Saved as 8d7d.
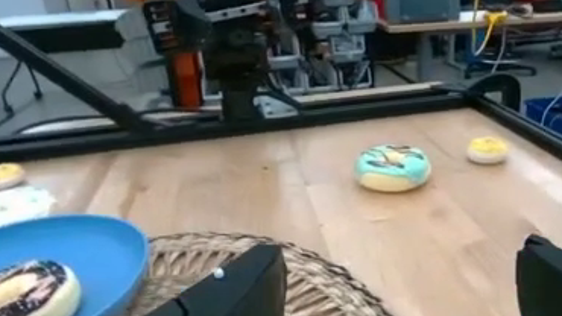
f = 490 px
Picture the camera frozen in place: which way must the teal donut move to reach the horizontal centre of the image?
left

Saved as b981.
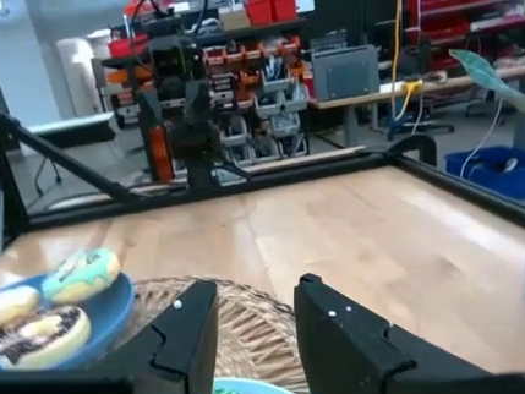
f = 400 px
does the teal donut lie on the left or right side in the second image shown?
left

